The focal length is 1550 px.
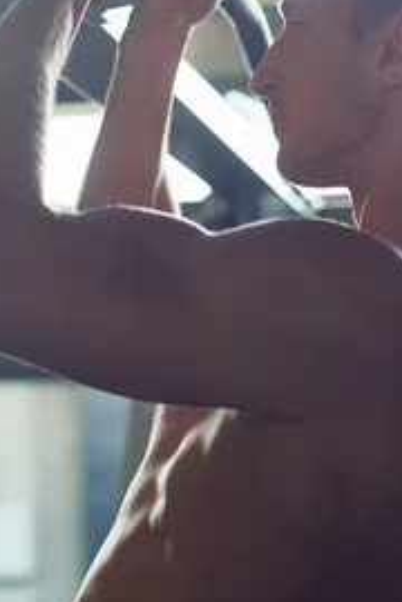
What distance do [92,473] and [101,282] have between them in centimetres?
567

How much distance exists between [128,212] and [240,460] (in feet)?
0.68

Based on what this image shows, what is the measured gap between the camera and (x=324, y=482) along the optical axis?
111cm

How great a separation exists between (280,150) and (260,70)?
7 cm

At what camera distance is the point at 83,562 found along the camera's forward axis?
21.4 feet

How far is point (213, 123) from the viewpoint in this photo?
198 cm

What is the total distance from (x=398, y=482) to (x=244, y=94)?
1347 mm

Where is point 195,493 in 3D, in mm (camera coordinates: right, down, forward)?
(-4, 146, 1167)

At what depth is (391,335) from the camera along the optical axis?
1.07m

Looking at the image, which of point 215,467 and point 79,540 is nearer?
point 215,467

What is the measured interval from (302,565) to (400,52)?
1.43 ft

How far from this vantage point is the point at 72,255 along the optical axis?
1030mm

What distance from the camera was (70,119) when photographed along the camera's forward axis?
107 inches

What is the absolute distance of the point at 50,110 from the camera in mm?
1100

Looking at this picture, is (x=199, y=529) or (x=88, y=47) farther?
(x=88, y=47)

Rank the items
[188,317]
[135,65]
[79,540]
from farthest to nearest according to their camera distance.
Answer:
[79,540]
[135,65]
[188,317]

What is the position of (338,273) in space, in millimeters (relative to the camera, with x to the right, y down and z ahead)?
(93, -19, 1057)

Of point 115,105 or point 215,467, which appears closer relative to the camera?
point 215,467

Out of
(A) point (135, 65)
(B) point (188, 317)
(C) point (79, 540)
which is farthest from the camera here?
(C) point (79, 540)

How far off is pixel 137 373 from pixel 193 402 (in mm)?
45

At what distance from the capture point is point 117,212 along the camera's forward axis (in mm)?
1068

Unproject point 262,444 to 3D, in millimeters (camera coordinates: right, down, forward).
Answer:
(45, 105, 1130)

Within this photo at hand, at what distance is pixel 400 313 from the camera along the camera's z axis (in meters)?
1.07
